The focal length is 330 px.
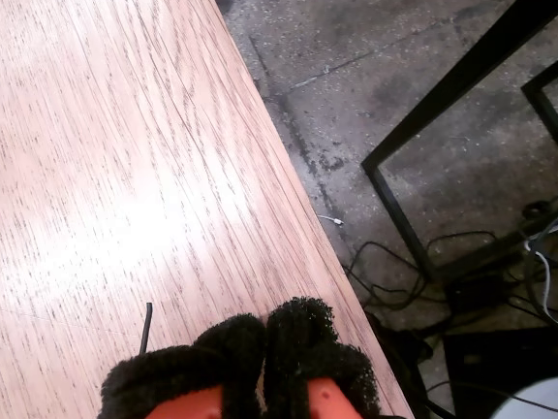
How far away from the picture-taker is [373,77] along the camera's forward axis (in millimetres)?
752

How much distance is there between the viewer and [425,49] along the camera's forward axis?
0.761 m

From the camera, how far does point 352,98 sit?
2.452 ft

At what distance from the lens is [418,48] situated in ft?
2.494

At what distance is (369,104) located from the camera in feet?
2.457

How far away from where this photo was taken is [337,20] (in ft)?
2.469

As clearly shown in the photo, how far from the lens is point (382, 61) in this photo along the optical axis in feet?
2.476
